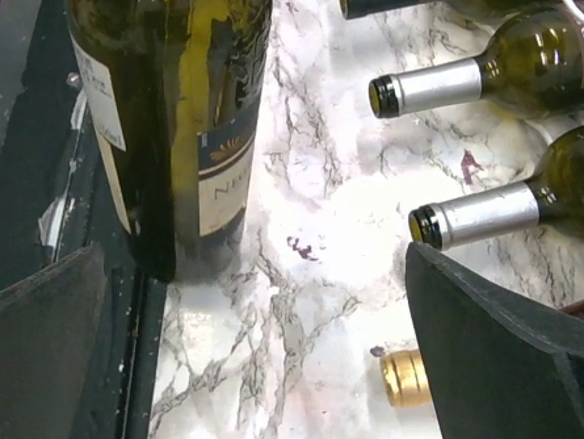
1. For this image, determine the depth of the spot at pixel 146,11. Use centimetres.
15.4 cm or so.
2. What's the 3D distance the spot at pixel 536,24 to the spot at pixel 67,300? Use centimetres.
approx 32.7 cm
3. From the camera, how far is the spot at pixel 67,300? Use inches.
That's 4.8 in.
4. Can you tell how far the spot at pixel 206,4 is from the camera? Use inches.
Close to 6.2 in.
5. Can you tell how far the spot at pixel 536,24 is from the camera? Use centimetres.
32.6 cm.
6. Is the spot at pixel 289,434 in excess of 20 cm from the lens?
Yes.
